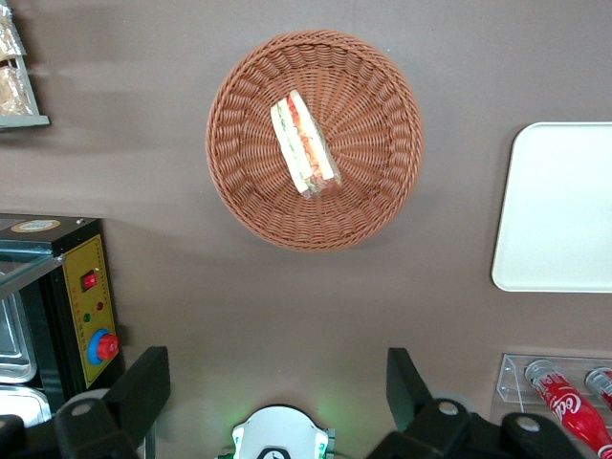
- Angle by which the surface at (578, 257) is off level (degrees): 0 deg
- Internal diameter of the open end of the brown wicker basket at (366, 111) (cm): 27.4cm
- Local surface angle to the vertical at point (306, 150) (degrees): 48 deg
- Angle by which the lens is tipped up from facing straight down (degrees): 18 deg
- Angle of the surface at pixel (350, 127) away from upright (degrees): 86 deg
